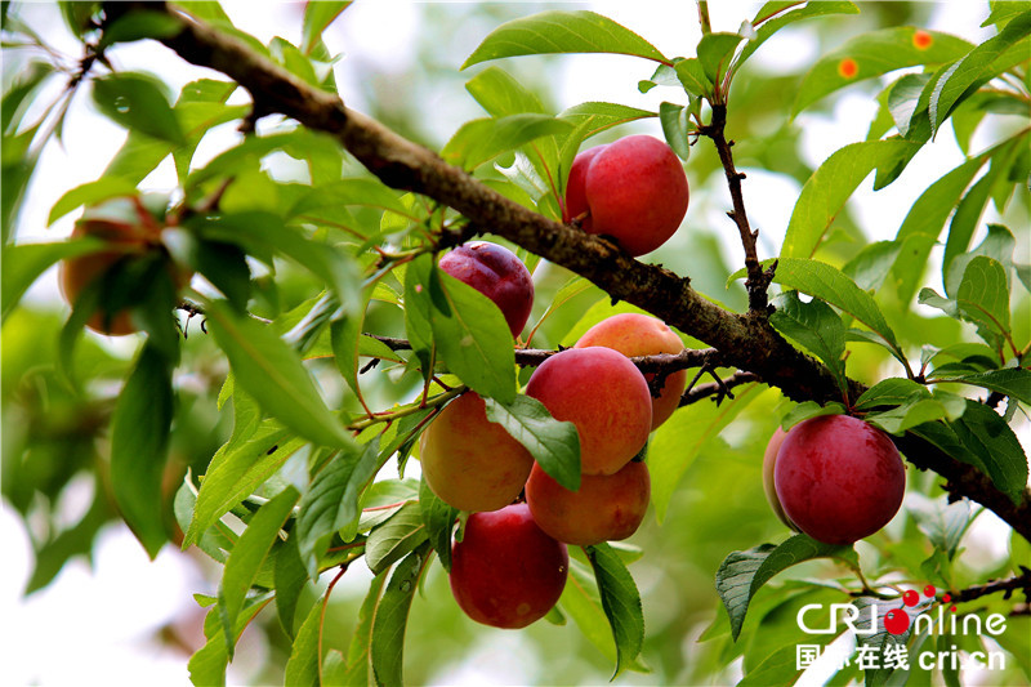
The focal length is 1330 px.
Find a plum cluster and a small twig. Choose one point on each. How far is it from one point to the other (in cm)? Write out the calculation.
Plum cluster: pixel (505, 469), depth ≈ 51.4 cm
Small twig: pixel (740, 214), depth ≈ 54.0 cm
Offset across the image ≈ 13.9 cm
Depth offset = 54.0 - 51.4 = 2.6 cm
Straight-line distance = sqrt(offset across the image^2 + depth offset^2) = sqrt(13.9^2 + 2.6^2) = 14.1 cm
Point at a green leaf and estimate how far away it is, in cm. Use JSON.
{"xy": [142, 446], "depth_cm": 42.9}
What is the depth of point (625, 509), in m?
0.541
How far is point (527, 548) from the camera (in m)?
0.575
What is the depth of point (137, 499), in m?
0.425
